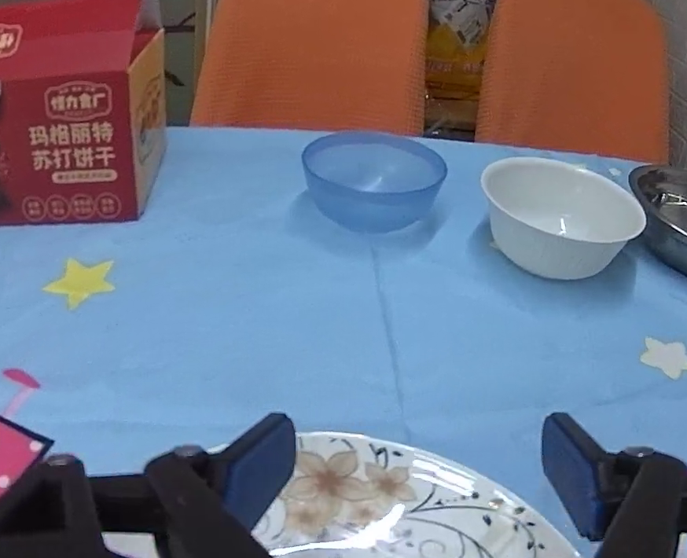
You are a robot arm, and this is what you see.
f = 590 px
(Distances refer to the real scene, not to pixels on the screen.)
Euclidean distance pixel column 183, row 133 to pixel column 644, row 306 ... 42 cm.
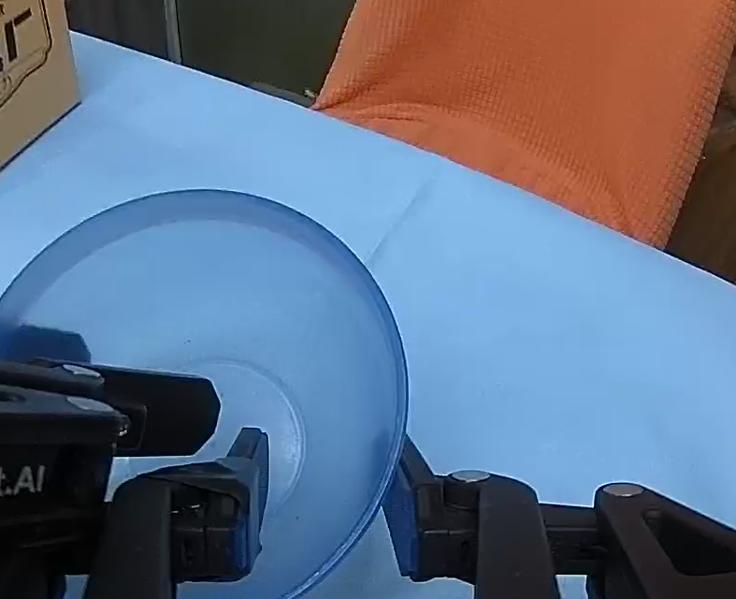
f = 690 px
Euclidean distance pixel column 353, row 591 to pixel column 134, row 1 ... 155 cm.
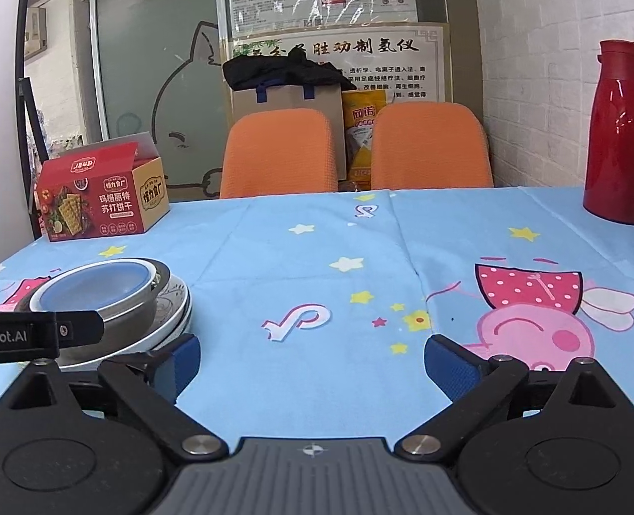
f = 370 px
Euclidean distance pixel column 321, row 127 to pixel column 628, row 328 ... 96 cm.
